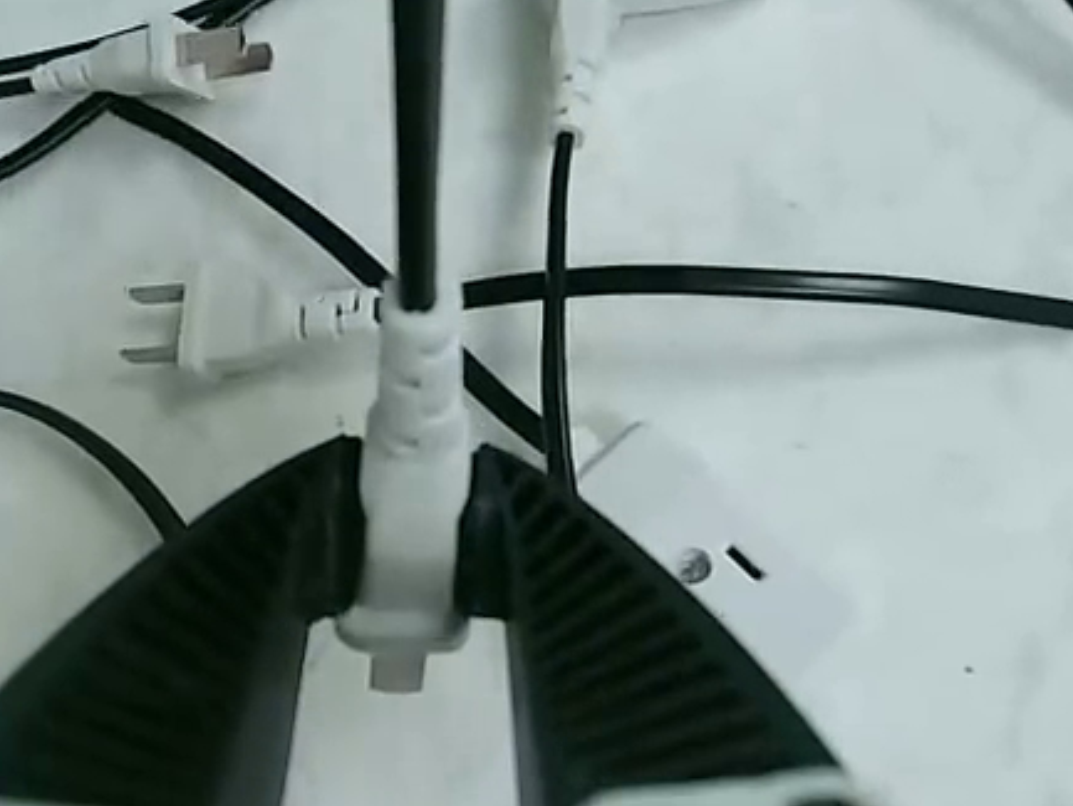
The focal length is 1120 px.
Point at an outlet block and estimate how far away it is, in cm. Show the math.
Location: (722, 544)
Opposite edges: (604, 445), (822, 648)
Size in pixels = sqrt((822 - 604)^2 + (648 - 445)^2) = 298 px
Actual size: about 4.5 cm
Distance = focal length * actual size / size in pixels = 1120 * 4.5 / 298 = 16.9 cm
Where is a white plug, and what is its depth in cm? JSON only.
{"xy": [412, 395], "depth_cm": 11.3}
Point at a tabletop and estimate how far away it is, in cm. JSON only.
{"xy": [1039, 613], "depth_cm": 18.2}
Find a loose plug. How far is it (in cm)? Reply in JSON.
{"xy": [234, 323], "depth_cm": 21.7}
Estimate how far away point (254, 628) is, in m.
0.101
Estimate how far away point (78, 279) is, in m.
0.245
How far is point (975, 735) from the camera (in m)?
0.178
